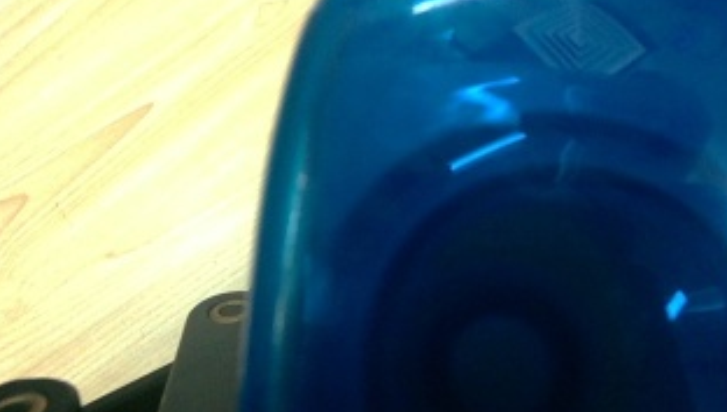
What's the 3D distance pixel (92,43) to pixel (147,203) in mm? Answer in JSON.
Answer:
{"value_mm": 95}
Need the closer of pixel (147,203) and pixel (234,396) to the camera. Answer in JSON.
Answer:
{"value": "pixel (234,396)"}
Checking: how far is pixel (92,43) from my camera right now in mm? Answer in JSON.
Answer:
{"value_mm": 266}
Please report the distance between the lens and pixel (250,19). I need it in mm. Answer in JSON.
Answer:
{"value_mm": 259}
